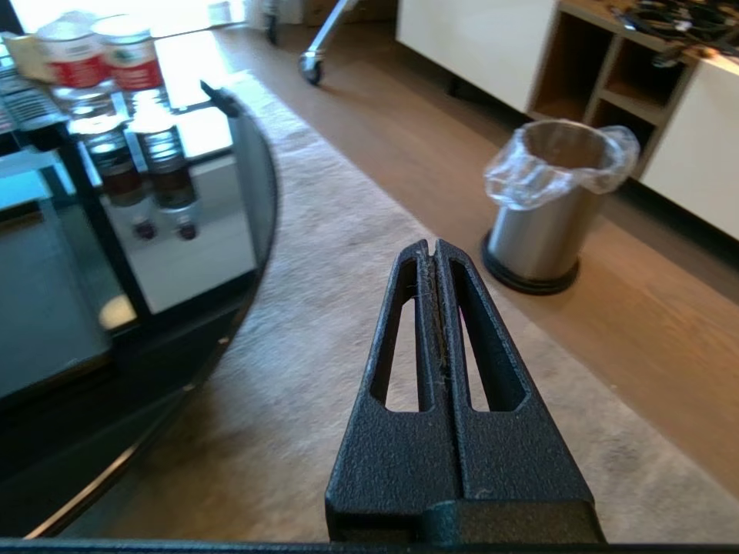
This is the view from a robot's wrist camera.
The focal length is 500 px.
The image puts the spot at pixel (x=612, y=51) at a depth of 1.140 metres.
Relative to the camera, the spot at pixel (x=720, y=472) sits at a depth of 0.825 metres.
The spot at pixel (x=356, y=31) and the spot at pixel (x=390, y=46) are 0.186 metres apart.
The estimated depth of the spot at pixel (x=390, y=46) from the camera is 1.985 metres.
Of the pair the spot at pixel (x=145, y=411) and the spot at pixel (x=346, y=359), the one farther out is the spot at pixel (x=346, y=359).
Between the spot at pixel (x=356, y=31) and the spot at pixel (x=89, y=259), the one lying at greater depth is the spot at pixel (x=356, y=31).
